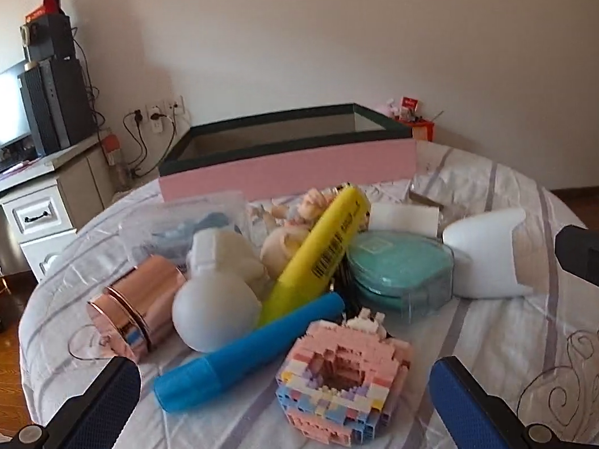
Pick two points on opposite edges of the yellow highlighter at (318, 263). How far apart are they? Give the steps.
Real size ≈ 2.5 cm
Edges: (298, 250), (333, 273)
Size in the image = sqrt((333 - 298)^2 + (273 - 250)^2) = 42 px
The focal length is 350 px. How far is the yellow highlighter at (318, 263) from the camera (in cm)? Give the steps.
Depth = focal length * real size / size in the image = 350 * 2.5 / 42 = 20.8 cm
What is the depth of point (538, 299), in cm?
17.2
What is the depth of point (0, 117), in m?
1.130
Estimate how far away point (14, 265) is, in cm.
173.6
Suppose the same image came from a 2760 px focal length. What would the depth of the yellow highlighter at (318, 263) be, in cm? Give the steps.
Depth = focal length * real size / size in the image = 2760 * 2.5 / 42 = 164.3 cm
